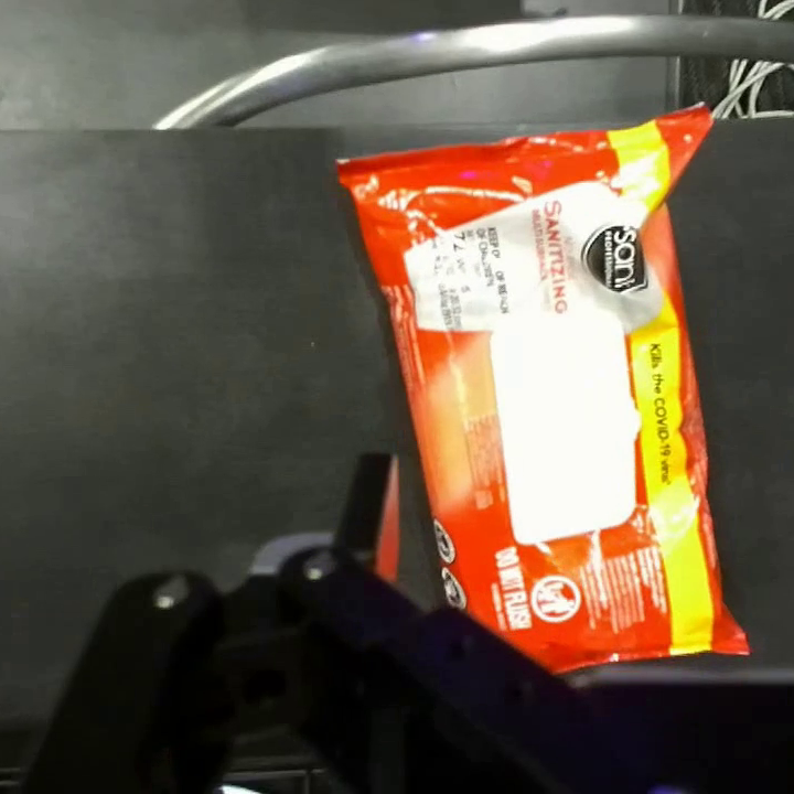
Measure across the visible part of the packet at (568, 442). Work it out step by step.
Real span ≈ 25.4 cm
Edge pixels: (523, 138), (602, 662)
Apparent span = √((602 - 523)² + (662 - 138)²) = 530 px
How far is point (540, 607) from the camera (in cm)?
39.2
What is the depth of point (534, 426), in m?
0.37
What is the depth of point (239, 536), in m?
0.42
